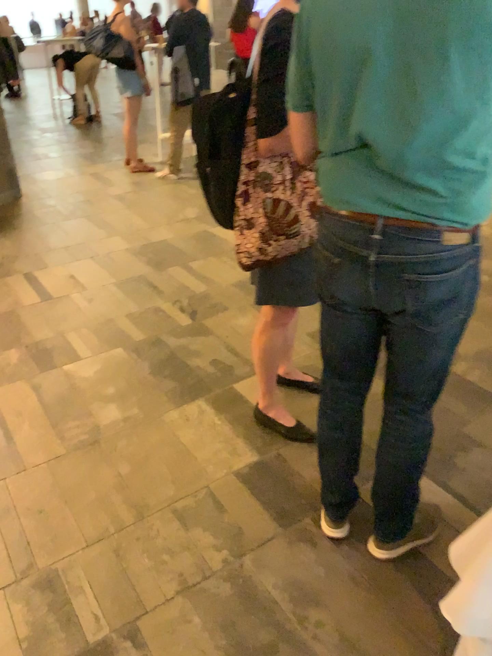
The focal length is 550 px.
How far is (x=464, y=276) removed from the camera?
3.69ft

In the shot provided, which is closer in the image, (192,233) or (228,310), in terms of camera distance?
(228,310)

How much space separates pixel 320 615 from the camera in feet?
4.81

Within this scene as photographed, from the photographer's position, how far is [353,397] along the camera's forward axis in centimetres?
145

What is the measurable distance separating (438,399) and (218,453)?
973 millimetres

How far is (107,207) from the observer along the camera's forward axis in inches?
177

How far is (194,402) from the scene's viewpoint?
2.26 meters

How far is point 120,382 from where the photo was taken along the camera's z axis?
2.40m

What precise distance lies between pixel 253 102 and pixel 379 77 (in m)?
0.55

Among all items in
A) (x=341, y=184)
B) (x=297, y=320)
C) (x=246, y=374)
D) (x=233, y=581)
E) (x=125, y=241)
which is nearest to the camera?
(x=341, y=184)

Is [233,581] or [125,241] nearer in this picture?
[233,581]

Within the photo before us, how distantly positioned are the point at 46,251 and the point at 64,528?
2416mm

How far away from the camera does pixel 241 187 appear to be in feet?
5.24

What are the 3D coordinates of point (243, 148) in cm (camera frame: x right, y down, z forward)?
(0, -49, 154)

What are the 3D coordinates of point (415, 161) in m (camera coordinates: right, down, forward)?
(0.33, -0.31, 1.07)

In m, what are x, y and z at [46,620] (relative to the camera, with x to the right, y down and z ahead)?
(-0.54, 0.81, 1.47)

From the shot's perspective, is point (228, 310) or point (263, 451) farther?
point (228, 310)

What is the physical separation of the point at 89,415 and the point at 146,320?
760 millimetres

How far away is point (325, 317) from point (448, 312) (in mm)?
341

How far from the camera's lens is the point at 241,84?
1497 mm

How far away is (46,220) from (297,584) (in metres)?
3.57

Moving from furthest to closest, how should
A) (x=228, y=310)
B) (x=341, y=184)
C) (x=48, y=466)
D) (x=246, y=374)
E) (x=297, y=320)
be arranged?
(x=228, y=310) > (x=246, y=374) > (x=297, y=320) > (x=48, y=466) > (x=341, y=184)

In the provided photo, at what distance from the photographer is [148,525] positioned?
5.67ft
